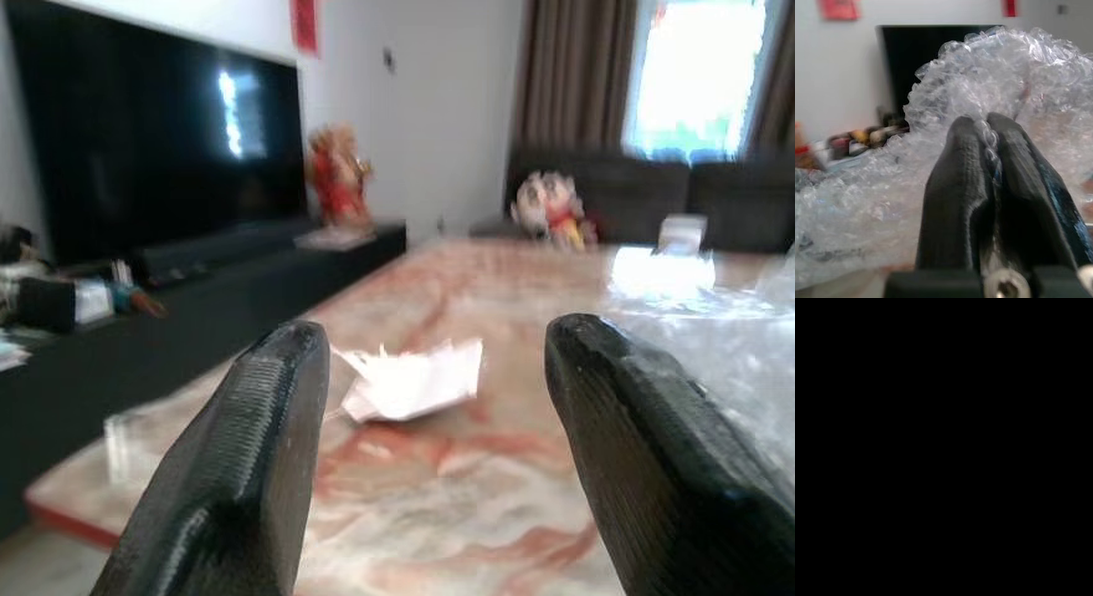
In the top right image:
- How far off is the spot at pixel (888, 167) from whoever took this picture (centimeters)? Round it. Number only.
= 12
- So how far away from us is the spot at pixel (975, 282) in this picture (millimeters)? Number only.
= 51
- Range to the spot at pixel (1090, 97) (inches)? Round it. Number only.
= 4
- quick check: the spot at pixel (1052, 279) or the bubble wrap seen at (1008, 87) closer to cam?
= spot at pixel (1052, 279)
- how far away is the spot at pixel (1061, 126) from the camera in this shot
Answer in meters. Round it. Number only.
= 0.12
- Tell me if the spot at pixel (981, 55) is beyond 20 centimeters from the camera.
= No
